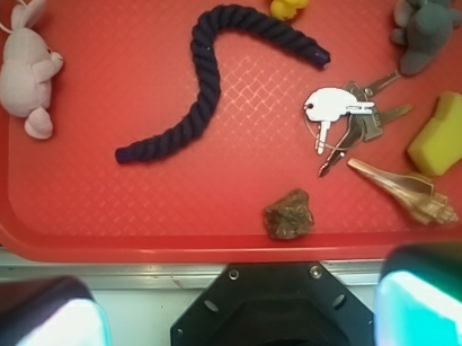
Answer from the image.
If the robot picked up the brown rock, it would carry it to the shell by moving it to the right in the frame.
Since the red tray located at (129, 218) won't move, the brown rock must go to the left in the image to meet it.
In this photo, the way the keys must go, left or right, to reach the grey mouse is right.
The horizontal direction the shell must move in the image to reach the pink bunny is left.
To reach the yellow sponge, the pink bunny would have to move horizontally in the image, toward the right.
